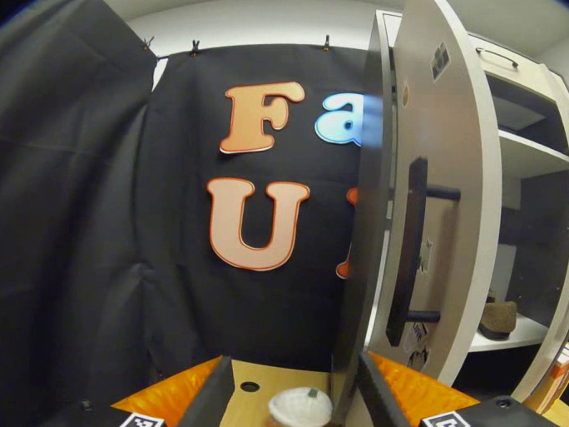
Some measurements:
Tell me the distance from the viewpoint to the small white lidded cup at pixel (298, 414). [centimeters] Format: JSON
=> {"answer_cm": 42.4}
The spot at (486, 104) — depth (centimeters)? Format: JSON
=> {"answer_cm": 13.9}
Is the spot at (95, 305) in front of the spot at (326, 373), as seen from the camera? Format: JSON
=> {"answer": true}
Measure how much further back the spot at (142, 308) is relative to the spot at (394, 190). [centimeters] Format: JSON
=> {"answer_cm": 42.3}
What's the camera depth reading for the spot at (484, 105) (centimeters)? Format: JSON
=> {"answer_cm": 14.0}
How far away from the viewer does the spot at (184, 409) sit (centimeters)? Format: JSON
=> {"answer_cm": 7.4}
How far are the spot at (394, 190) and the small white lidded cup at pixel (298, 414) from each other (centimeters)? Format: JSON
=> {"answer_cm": 56.4}
